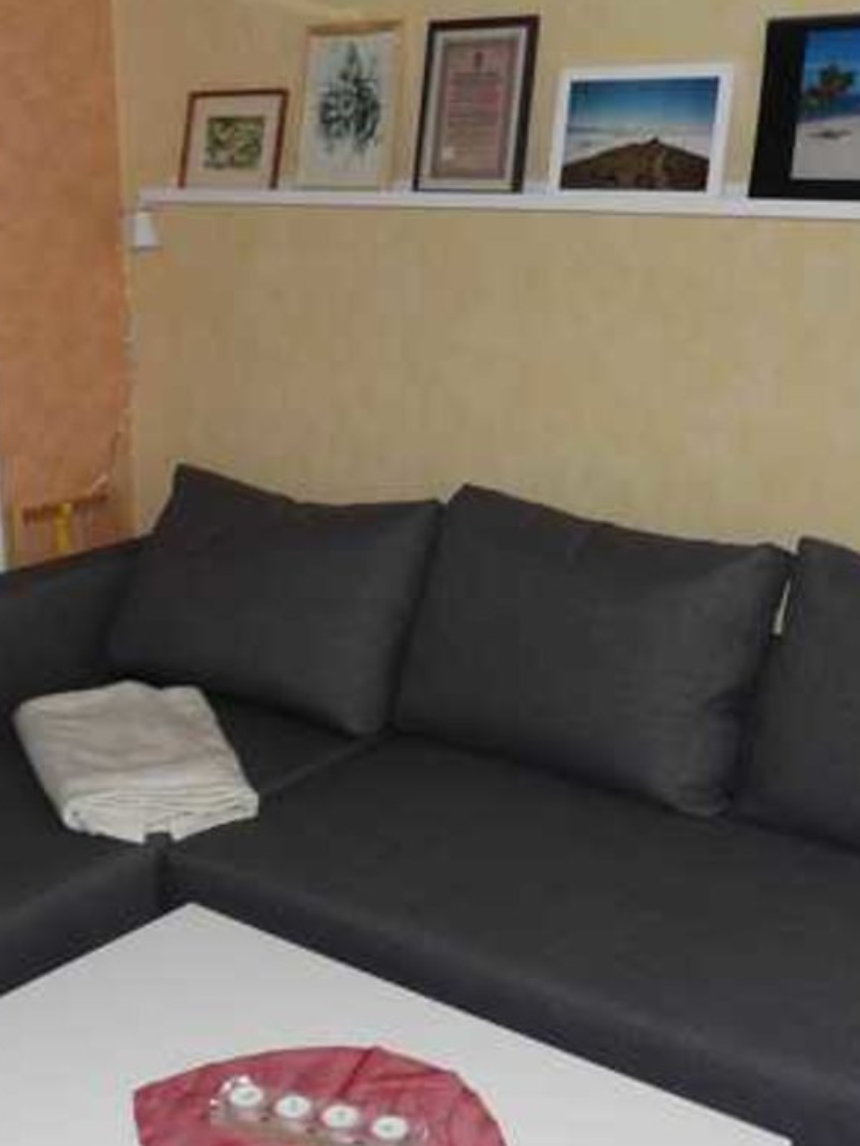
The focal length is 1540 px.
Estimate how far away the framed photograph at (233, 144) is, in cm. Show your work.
Endpoints: (182, 136), (284, 136)
True size ≈ 21.2 cm
Size in pixels = 284 - 182 = 102 px
Distance from the camera = focal length × true size / size in pixels = 1540 × 21.2 / 102 = 320.1 cm
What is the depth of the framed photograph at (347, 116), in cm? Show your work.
Endpoints: (353, 22), (340, 190)
True size ≈ 32.9 cm
Size in pixels = √((353 - 340)² + (190 - 22)²) = 169 px
Distance from the camera = focal length × true size / size in pixels = 1540 × 32.9 / 169 = 299.8 cm
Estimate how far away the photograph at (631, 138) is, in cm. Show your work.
Endpoints: (553, 129), (727, 129)
True size ≈ 29.8 cm
Size in pixels = 727 - 553 = 174 px
Distance from the camera = focal length × true size / size in pixels = 1540 × 29.8 / 174 = 263.7 cm
